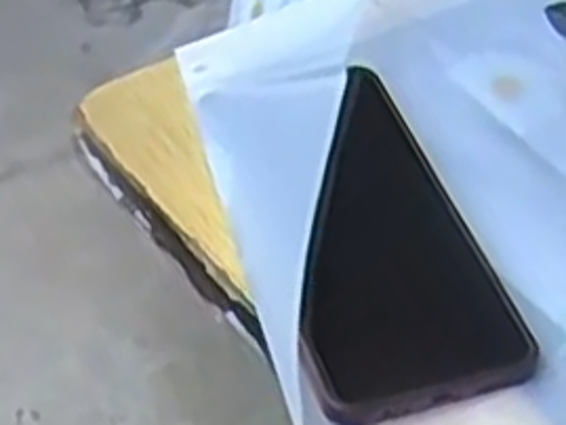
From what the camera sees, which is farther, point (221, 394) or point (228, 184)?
point (221, 394)

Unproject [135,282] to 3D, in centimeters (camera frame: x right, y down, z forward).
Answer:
(-11.8, 5.7, 104.8)

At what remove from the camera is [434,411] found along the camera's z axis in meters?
0.429

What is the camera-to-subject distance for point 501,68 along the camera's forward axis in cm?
55.1

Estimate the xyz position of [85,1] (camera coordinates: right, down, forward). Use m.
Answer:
(-0.199, -0.213, 1.303)

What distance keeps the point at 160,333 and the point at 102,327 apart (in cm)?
4.8

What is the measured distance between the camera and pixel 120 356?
3.326 feet

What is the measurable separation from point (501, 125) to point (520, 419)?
0.146 metres

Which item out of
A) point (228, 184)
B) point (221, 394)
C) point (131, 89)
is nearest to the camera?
point (228, 184)

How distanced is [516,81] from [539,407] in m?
0.173

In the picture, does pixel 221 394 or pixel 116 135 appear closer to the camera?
pixel 116 135

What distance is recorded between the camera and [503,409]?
0.426m

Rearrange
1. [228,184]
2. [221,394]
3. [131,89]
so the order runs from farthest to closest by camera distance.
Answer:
[221,394] → [131,89] → [228,184]

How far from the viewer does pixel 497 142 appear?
1.691 feet

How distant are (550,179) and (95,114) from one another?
18.5cm

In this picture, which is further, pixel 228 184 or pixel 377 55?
pixel 377 55

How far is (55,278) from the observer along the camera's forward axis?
3.459 ft

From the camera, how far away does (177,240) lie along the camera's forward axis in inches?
19.32

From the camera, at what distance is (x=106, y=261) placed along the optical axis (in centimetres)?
106.4

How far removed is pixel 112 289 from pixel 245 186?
590 millimetres

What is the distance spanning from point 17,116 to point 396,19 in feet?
2.293

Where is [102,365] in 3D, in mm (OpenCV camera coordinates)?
(-140, 118, 1010)

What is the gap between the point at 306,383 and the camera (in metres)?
0.421
